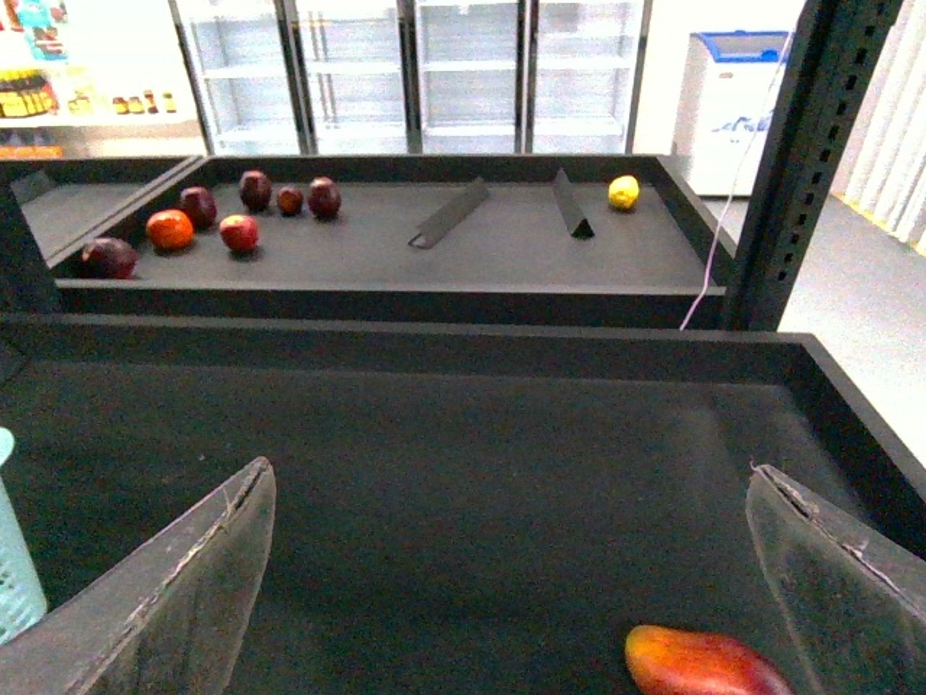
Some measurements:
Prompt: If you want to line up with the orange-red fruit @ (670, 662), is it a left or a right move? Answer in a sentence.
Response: Relative to my fingers, the orange-red fruit @ (670, 662) is on my right.

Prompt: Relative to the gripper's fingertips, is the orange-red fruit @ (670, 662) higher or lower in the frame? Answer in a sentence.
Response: In the frame, the orange-red fruit @ (670, 662) appears lower than the gripper's fingertips.

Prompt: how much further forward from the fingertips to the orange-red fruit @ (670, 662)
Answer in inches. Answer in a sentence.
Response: Looking down the gripper's axis, the fingertips are behind the orange-red fruit @ (670, 662) by 7.3 in.

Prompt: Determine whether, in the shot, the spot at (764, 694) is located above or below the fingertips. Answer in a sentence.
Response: The spot at (764, 694) appears below the fingertips in the shot.

